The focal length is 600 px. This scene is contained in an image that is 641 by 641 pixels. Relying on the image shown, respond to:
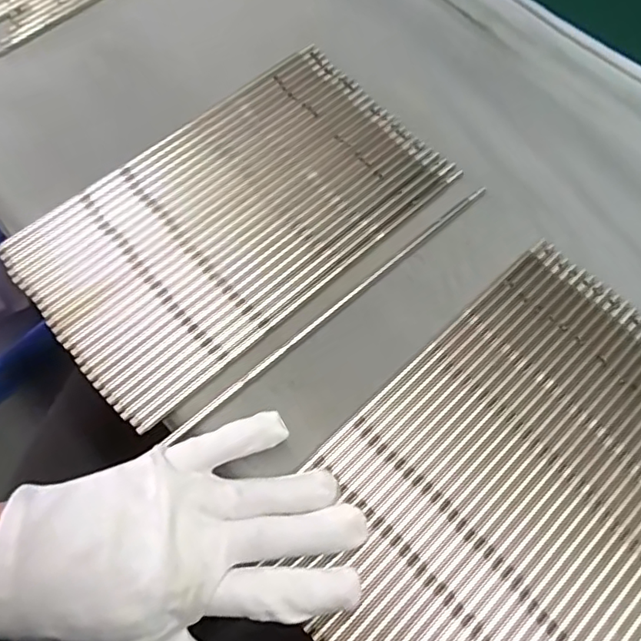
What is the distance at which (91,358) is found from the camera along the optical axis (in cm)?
33.4

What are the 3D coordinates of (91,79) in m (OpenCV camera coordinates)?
(-0.156, -0.165, 0.408)

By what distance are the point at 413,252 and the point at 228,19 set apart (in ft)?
0.728

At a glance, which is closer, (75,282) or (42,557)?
(42,557)

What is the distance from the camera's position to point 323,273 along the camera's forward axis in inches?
14.18

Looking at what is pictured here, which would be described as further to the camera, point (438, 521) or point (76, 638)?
point (438, 521)

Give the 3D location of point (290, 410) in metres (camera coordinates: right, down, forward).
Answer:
(-0.017, 0.049, 0.326)

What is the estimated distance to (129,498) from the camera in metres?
0.275

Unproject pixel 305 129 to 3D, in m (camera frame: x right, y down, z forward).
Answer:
(-0.010, -0.128, 0.399)

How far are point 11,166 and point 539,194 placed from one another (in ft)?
1.115

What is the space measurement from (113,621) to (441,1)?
45.7 centimetres

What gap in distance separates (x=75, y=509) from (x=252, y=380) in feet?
0.358

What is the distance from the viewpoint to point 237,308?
349 mm

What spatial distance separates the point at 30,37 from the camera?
0.427m

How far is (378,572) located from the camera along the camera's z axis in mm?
292

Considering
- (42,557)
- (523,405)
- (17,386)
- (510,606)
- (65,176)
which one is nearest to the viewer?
(42,557)

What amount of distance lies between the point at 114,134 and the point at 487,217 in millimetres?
247

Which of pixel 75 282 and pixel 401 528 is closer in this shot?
pixel 401 528

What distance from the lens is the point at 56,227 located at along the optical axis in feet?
1.183

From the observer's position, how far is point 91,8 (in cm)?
44.0

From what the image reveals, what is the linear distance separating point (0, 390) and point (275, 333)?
0.842 m

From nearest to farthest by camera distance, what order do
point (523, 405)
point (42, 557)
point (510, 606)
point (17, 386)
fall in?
point (42, 557), point (510, 606), point (523, 405), point (17, 386)

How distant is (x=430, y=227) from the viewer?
0.373 meters
